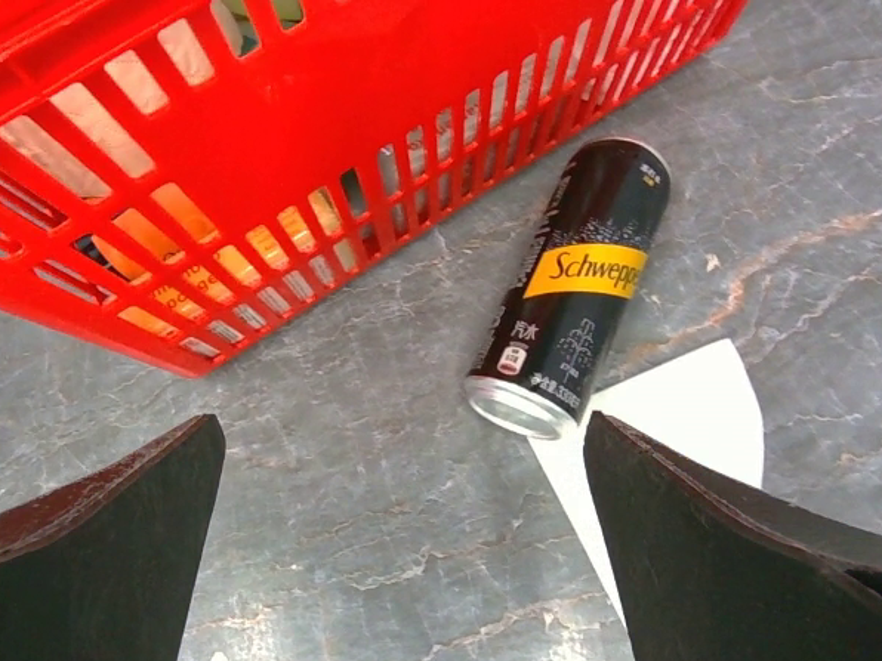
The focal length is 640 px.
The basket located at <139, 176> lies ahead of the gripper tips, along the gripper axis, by 8.8 cm.
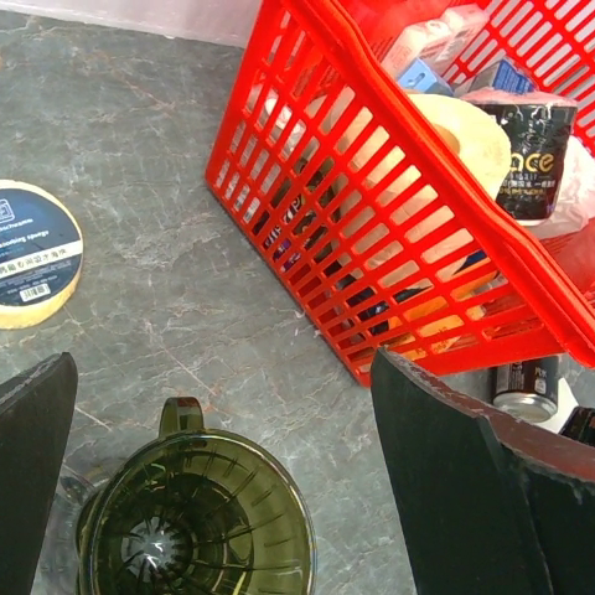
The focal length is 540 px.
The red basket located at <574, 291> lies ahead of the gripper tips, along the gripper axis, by 9.7 cm.
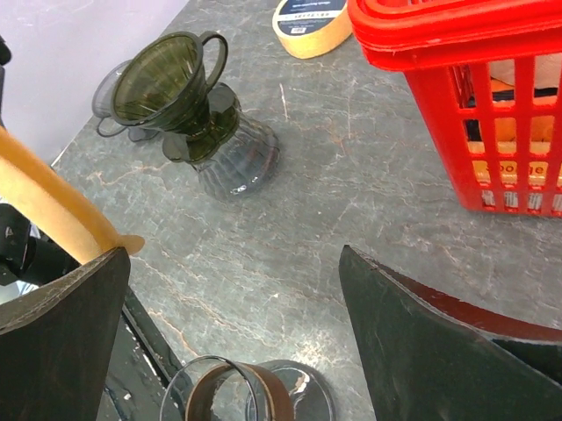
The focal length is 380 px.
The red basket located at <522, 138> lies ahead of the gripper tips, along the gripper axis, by 7.4 cm.
